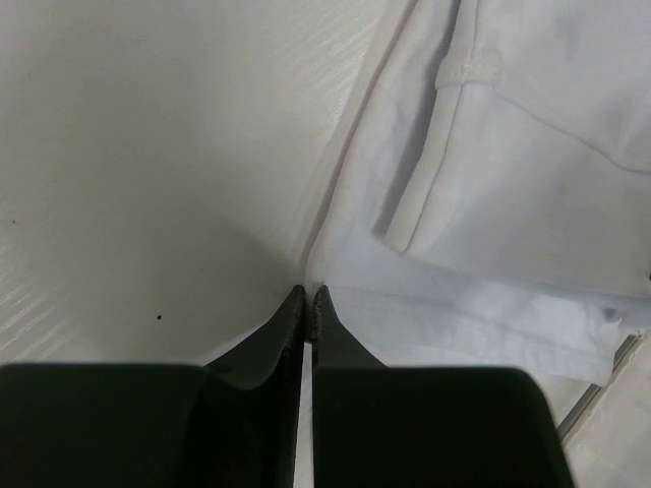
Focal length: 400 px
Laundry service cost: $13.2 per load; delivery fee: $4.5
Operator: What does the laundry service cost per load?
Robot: The laundry service costs $13.2 per load.
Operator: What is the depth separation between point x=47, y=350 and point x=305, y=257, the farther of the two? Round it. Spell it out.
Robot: Four centimetres.
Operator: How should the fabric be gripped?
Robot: Gently pinch it by an edge
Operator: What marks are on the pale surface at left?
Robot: It has a few tiny dark specks and some faint light streaks.
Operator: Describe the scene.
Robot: A dark two-fingered gripper reaches in from the bottom of the view, with its tips at the edge of a piece of white fabric. The fabric has visible seams and lies folded on a pale, smooth surface. A dark gap and another pale area can be seen at the lower right.
